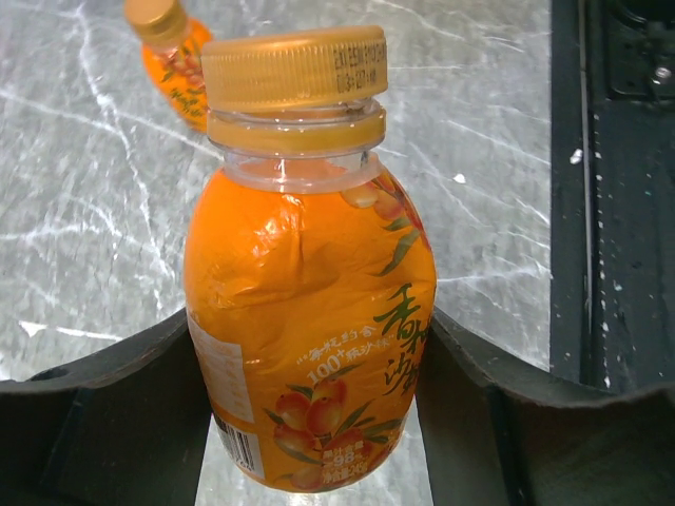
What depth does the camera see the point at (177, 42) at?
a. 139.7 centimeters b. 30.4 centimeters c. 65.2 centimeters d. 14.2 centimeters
b

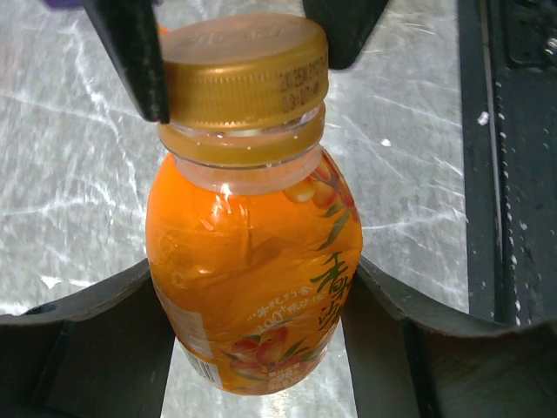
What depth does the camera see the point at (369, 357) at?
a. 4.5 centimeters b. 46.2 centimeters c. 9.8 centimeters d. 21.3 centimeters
c

